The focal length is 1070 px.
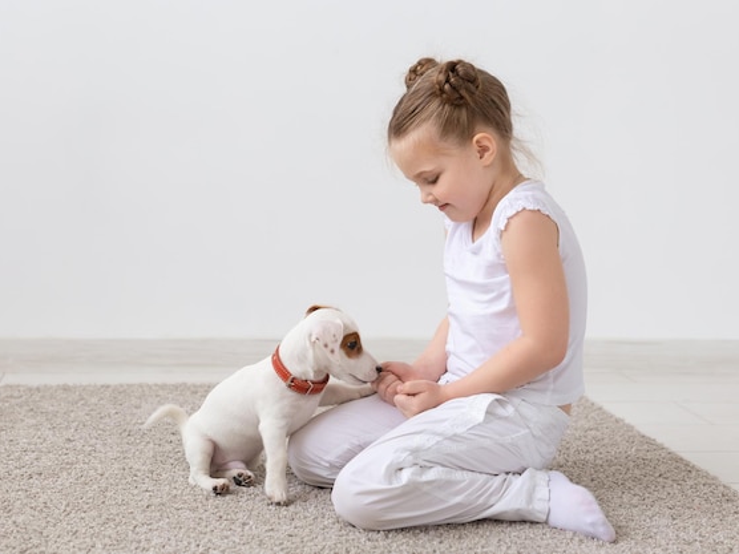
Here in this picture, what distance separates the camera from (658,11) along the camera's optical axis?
8.72ft

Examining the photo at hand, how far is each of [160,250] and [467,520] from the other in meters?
1.42

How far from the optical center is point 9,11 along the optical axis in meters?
2.48

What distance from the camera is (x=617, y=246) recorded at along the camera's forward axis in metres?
2.68

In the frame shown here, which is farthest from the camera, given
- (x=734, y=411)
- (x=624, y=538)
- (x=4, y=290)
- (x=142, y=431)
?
(x=4, y=290)

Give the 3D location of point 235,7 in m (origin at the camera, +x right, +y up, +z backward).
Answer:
(-0.32, 0.64, -2.53)

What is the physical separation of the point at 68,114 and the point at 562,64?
121 centimetres

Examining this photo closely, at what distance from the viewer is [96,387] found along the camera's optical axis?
7.03 ft

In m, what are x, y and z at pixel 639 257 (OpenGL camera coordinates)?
(0.68, 0.05, -2.69)

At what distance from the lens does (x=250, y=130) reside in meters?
2.56

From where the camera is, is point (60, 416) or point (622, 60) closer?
point (60, 416)

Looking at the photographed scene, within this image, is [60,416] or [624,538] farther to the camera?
[60,416]

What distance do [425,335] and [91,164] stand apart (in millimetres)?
914

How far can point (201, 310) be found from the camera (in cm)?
259

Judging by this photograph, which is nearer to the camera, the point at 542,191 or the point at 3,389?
the point at 542,191

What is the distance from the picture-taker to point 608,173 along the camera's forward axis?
8.74ft

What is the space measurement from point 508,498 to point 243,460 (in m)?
0.41

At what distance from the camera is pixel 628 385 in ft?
7.72

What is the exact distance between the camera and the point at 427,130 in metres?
1.38

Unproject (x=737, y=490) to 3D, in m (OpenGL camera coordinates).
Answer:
(0.53, -0.31, -1.55)

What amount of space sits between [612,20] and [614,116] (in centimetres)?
23

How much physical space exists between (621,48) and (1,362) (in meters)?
1.67

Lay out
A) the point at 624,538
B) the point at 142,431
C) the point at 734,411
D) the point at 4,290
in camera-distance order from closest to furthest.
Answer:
1. the point at 624,538
2. the point at 142,431
3. the point at 734,411
4. the point at 4,290
